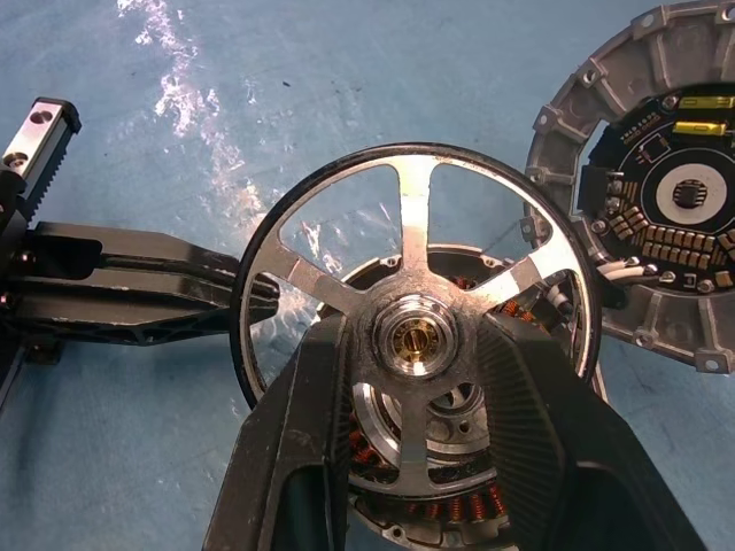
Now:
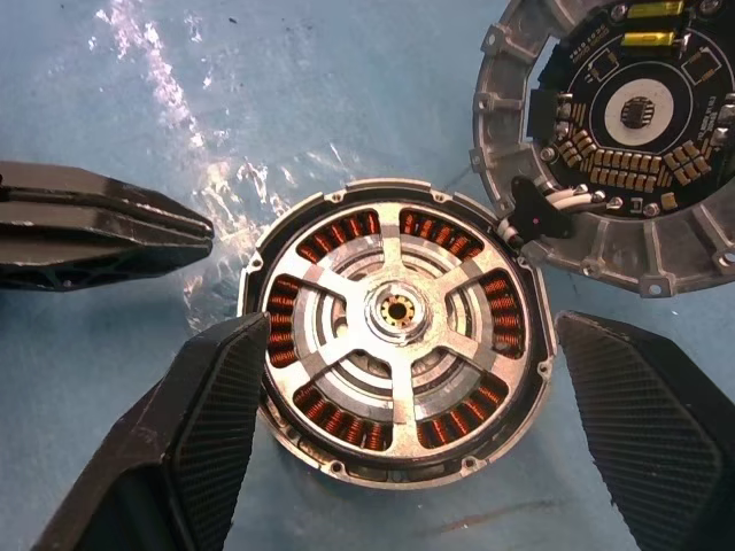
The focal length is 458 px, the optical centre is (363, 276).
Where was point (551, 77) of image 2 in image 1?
[602, 156]
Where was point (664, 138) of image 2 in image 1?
[717, 219]
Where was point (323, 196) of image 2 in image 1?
[379, 261]
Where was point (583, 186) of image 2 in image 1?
[635, 259]
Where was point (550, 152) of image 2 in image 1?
[601, 224]
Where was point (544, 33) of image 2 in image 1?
[596, 117]
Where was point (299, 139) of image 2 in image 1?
[349, 198]
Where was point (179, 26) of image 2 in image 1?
[237, 90]
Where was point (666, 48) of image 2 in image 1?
[718, 138]
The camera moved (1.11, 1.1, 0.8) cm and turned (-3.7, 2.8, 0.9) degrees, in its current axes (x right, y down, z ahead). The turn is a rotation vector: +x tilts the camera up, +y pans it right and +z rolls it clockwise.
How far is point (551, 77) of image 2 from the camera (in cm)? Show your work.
Match in image 1: (602, 156)
Lens distortion: small
Corrected for the turn = (602, 156) rotated by (3.7, -2.8, -0.9) degrees = (576, 124)
Shift in y = 124 − 77 = 47 px
Pixels from centre = 124 − 276 = -152 px
Depth = (focal length × move down − pixels from centre × move ahead) ÷ shift = (458 × 1.1 − (-152) × 0.8) ÷ 47 = (503.8 − (-121.6)) ÷ 47 = 625.4 ÷ 47 = 13.3 cm
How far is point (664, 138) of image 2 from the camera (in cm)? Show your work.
Match in image 1: (717, 219)
Lens distortion: small
Corrected for the turn = (717, 219) rotated by (3.7, -2.8, -0.9) degrees = (685, 186)
Shift in y = 186 − 138 = 48 px
Pixels from centre = 186 − 276 = -90 px
Depth = (focal length × move down − pixels from centre × move ahead) ÷ shift = (458 × 1.1 − (-90) × 0.8) ÷ 48 = (503.8 − (-72)) ÷ 48 = 575.8 ÷ 48 = 12.0 cm
